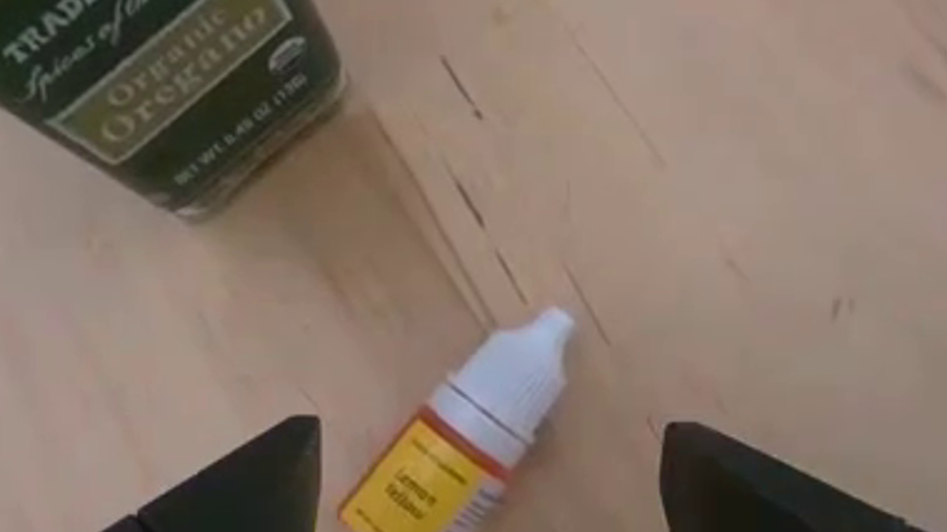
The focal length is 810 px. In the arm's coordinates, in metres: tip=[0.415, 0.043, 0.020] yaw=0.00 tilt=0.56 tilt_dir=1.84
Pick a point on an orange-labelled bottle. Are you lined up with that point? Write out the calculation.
Orange-labelled bottle: at (451, 468)
Spot straight below the gripper: (516, 447)
Gap right in the image ≈ -0.010 m
Gap up in the image ≈ -0.004 m
Image right, in the arm's axes = (cos(yaw), sin(yaw)) = (cos(0.00), sin(0.00)) = (1.000, 0.000)
Image up, in the arm's axes = (-sin(yaw), cos(yaw)) = (0.000, 1.000)
Move = gap right × image right + gap up × image up = -0.010 × (1.000, 0.000) + (-0.004) × (0.000, 1.000) = (-0.010, -0.004) m
New position = tip + move = (0.415, 0.043) + (-0.010, -0.004) = (0.405, 0.039) m
Distance to move = √((-0.010)² + (-0.004)²) = 0.011 m
Lined up (within 0.02 m)? 0.011 < 0.02, so yes
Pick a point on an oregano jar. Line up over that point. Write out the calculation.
Oregano jar: at (66, 18)
Spot straight below the gripper: (516, 447)
Gap right in the image ≈ -0.046 m
Gap up in the image ≈ 0.046 m
Image right, in the arm's axes = (cos(yaw), sin(yaw)) = (cos(0.00), sin(0.00)) = (1.000, 0.000)
Image up, in the arm's axes = (-sin(yaw), cos(yaw)) = (0.000, 1.000)
Move = gap right × image right + gap up × image up = -0.046 × (1.000, 0.000) + 0.046 × (0.000, 1.000) = (-0.046, 0.046) m
New position = tip + move = (0.415, 0.043) + (-0.046, 0.046) = (0.369, 0.089) m
Distance to move = √((-0.046)² + 0.046²) = 0.065 m
Lined up already (within 0.02 m)? 0.065 ≥ 0.02, so no
